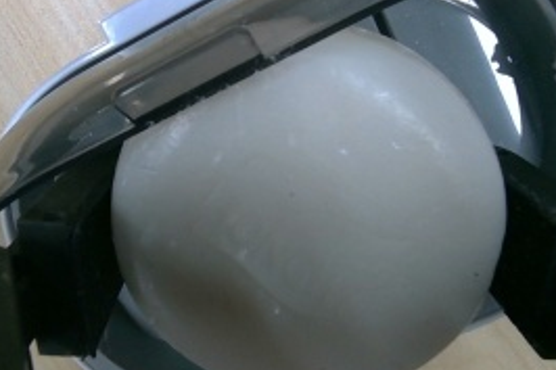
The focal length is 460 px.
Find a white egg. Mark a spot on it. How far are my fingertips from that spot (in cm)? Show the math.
Where the fingertips would meet: at (288, 164), depth ≈ 11.2 cm
White egg: at (310, 197), depth ≈ 6.9 cm
Forward = object depth - fingertip depth = 6.9 - 11.2 = -4.3 cm
Right of the fingertips ≈ 0.0 cm
Down from the fingertips ≈ 0.3 cm
Distance = √(forward² + right² + down²) = √((-4.3)² + 0.0² + 0.3²) = 4.3 cm
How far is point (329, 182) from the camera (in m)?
0.069
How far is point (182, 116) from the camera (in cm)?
7.0
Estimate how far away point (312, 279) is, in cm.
7.2
